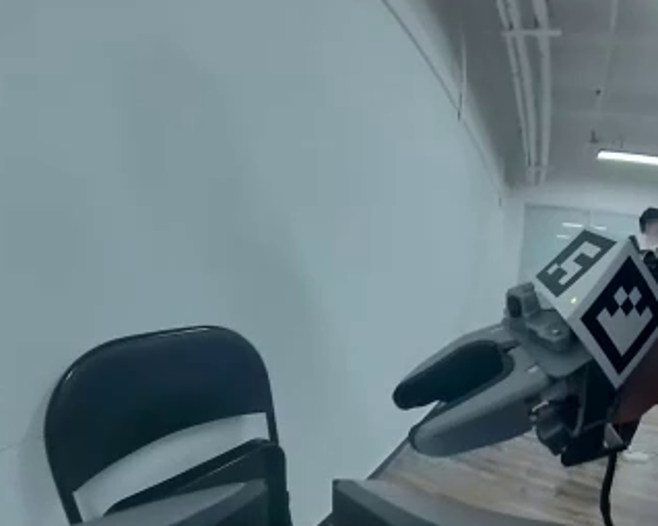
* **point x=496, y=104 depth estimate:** 312 centimetres
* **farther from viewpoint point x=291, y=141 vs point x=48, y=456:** point x=291, y=141
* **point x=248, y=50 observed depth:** 64 centimetres
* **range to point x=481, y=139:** 258 centimetres
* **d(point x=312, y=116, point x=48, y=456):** 91 centimetres
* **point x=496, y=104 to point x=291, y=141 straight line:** 333 centimetres
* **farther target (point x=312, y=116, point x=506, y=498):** point x=506, y=498
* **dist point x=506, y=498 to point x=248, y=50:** 201 centimetres
